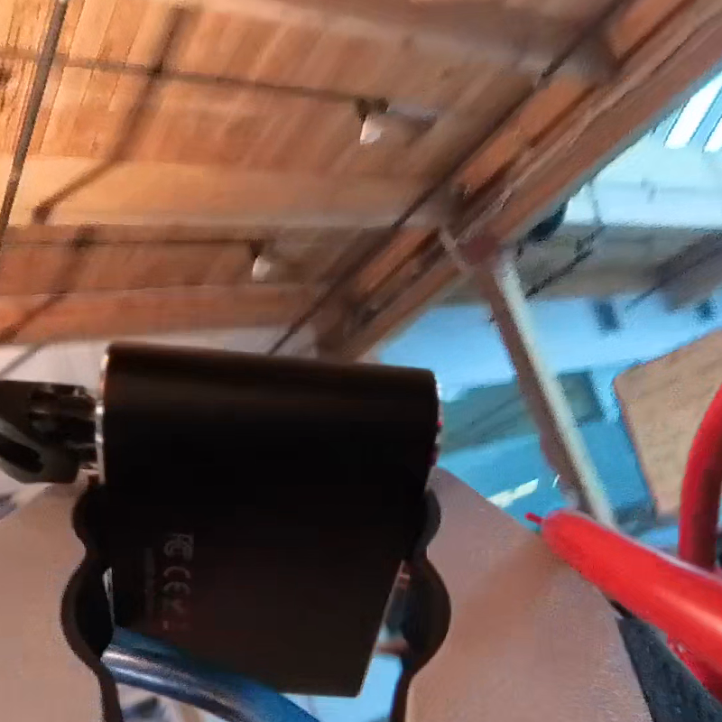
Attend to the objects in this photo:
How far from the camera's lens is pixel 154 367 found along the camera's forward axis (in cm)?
10.7

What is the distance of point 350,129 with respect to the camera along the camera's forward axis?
4.603 meters

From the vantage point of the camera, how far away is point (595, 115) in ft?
15.794

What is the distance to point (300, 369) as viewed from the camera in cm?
11.1

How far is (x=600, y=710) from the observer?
0.250 feet

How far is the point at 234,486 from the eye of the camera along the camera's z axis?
0.356ft

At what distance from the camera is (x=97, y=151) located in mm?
3821

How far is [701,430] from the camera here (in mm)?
143
